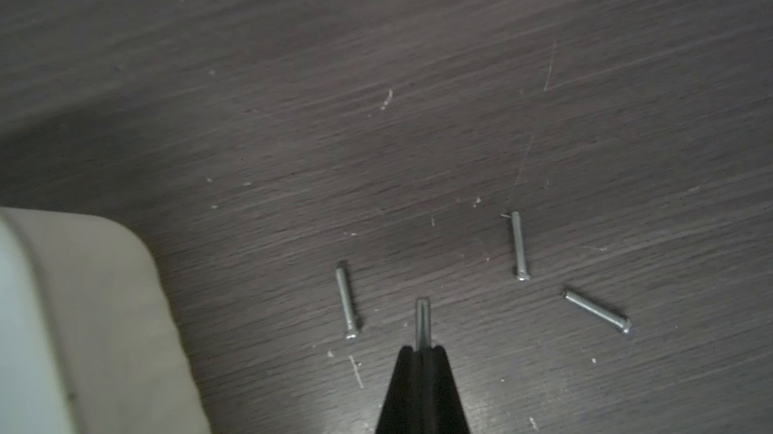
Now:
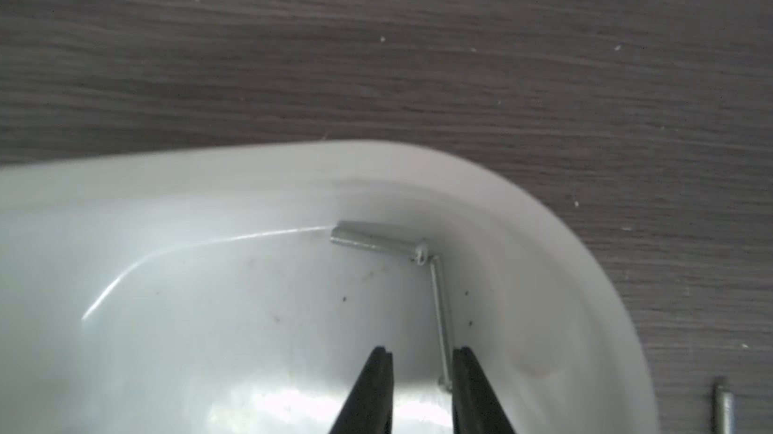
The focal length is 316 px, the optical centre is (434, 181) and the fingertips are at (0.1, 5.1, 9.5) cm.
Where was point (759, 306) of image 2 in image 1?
[357, 203]
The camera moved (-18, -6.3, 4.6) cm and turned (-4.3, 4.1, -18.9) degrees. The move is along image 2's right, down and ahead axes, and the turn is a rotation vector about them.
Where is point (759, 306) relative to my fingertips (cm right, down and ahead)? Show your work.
Same point in image 1: (357, 203)
Lens distortion: small
With the camera's turn undone = (357, 203) rotated by (4.3, -4.1, 18.9) degrees = (334, 149)
Shift in x = 334 − 759 = -425 px
Pixels from centre = 334 − 434 = -100 px
Depth = (focal length × move right − pixels from centre × move ahead) ÷ shift = (316 × (-18) − (-100) × 4.6) ÷ (-425) = (-5688 − (-460)) ÷ (-425) = -5228 ÷ (-425) = 12.3 cm
Right of the camera ≈ 12.7 cm
Down from the camera ≈ 4.6 cm
Offset = (right, down, depth) − fingertips = (12.7, 4.6, 12.3) − (0.1, 5.1, 9.5) = (12.6, -0.5, 2.8) cm
Between the fingers? no
